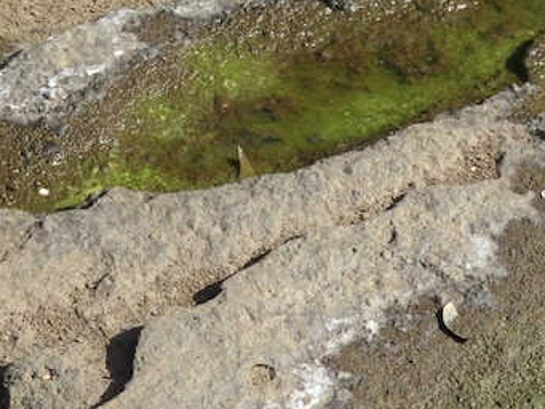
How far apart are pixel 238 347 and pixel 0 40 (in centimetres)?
136

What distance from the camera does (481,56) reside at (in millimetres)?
3869

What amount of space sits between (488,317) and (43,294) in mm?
930

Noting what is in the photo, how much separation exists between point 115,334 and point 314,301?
42cm

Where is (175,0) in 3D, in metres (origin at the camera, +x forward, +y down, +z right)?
(3.97, -0.54, -0.26)

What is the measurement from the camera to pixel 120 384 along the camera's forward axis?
9.79ft

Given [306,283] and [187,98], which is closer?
[306,283]

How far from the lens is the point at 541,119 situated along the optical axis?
3.48 meters

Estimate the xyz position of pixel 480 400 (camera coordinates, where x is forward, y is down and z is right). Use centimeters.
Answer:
(296, 38, 41)

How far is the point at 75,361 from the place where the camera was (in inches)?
119

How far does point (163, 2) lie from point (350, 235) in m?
1.12

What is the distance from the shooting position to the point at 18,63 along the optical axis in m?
3.74

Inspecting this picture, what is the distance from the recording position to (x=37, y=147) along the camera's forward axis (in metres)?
3.64

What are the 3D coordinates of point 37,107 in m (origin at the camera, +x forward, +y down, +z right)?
(3.69, -0.24, -0.58)

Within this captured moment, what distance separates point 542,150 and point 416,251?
1.47ft

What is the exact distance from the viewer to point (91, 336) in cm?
311

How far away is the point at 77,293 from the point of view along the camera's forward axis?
10.4 ft

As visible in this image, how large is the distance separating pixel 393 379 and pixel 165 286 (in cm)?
53

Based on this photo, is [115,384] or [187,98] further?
[187,98]

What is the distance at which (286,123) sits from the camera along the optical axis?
12.3 ft
